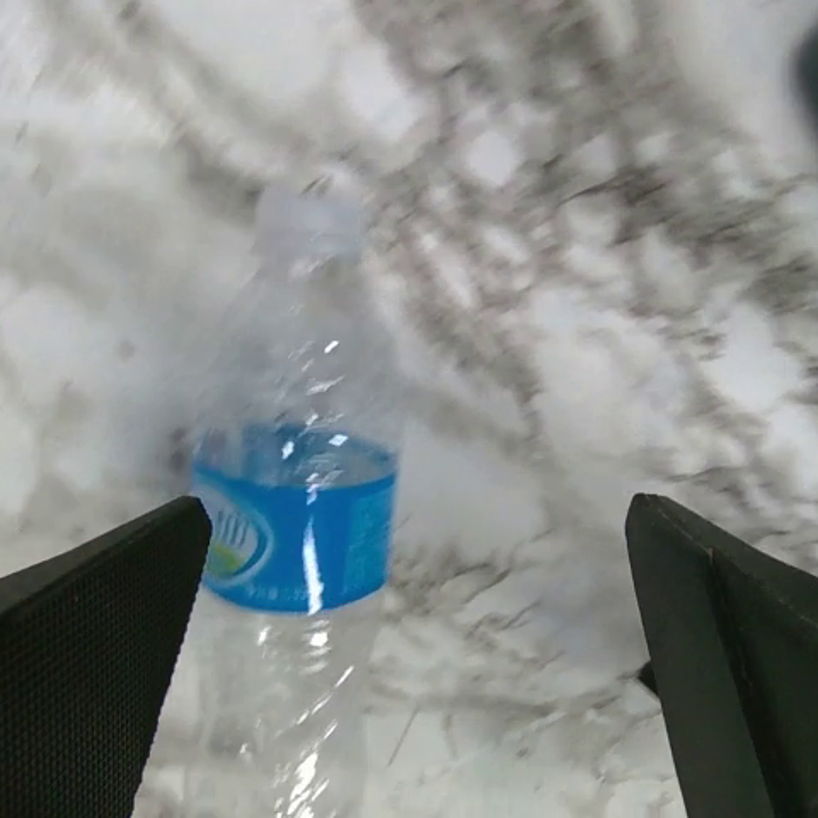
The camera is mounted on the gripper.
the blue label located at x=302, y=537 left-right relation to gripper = left
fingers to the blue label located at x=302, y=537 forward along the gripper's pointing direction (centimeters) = 2.6
